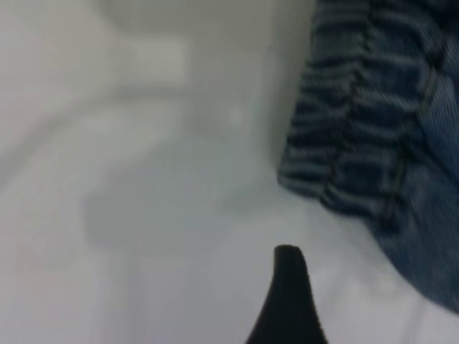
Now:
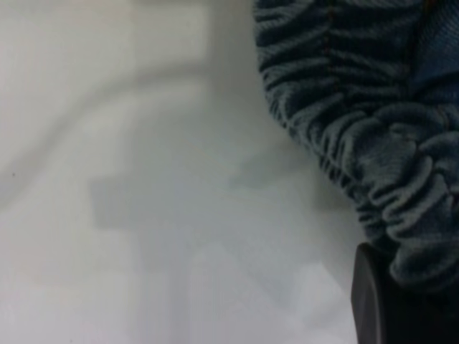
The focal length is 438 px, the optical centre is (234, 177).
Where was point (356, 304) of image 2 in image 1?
on the gripper
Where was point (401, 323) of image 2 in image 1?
on the gripper
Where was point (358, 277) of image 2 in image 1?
on the gripper
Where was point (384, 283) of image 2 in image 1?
on the gripper
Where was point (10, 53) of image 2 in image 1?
out of view
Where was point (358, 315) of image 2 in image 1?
on the gripper
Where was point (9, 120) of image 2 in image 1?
out of view
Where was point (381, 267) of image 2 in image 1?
on the gripper
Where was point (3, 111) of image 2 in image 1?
out of view
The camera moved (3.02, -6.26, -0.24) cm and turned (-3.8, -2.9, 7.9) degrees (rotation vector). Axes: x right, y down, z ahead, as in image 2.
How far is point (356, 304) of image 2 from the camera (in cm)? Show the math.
In image 1: it moves with the camera, so can't triangulate
Estimated depth ≈ 12.7 cm
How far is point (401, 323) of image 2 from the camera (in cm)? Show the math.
In image 1: it moves with the camera, so can't triangulate
Estimated depth ≈ 8.9 cm
